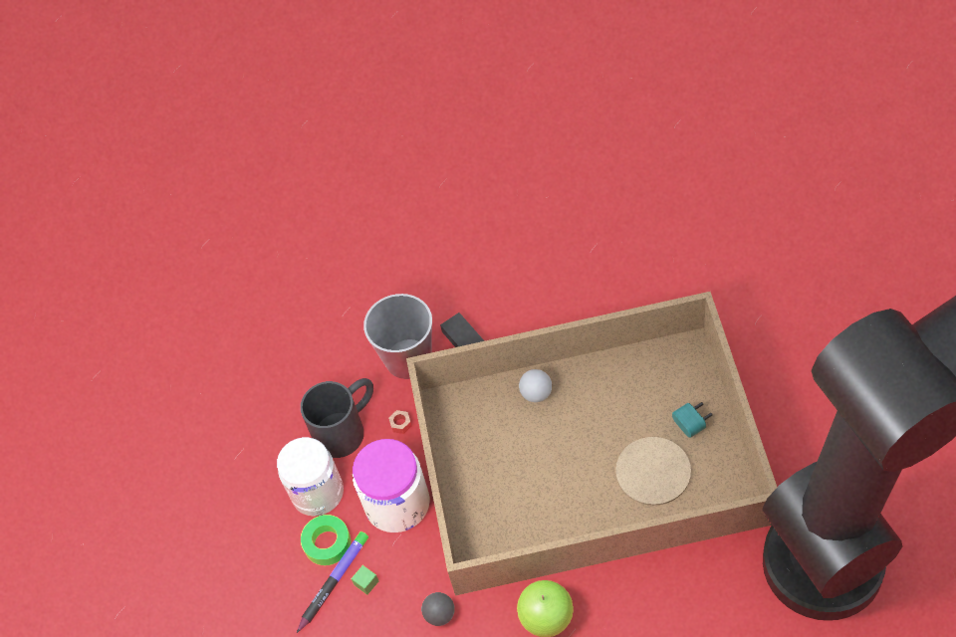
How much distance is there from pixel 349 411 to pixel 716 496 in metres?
0.468

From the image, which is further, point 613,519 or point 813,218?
point 813,218

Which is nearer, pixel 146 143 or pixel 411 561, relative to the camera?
pixel 411 561

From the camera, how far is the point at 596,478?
71.36 inches

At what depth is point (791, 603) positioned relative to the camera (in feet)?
5.512

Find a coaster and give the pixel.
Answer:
(653, 471)

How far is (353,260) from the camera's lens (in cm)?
203.8

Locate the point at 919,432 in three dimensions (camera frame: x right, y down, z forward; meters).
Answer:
(0.413, 0.107, 1.351)

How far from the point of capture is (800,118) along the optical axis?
2087 mm

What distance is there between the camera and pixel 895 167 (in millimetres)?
2023

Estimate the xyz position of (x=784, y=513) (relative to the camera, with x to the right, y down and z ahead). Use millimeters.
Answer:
(343, 218, 1617)

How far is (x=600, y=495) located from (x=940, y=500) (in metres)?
0.410

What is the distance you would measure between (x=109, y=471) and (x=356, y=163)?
576mm

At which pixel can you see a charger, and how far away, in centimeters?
(690, 419), 181.9 centimeters

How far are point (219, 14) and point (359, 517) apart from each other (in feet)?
3.071

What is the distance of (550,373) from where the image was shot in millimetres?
1901

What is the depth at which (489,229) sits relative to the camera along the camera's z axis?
2041 mm

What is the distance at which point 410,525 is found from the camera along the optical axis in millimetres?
1792
